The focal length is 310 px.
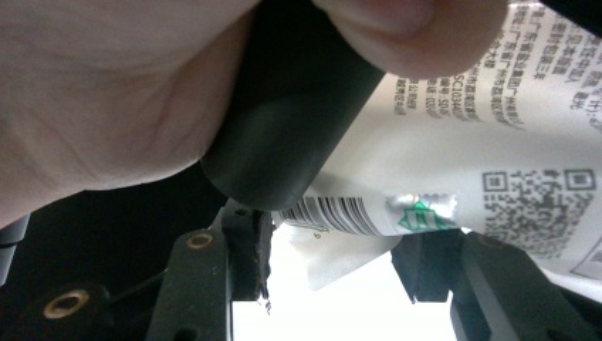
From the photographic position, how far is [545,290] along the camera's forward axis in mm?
59

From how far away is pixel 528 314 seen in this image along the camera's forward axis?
2.14 inches

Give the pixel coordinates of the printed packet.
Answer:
[455,142]

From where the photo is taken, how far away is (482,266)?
66 millimetres

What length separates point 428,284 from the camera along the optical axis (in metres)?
0.08

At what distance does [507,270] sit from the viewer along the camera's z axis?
0.213 ft
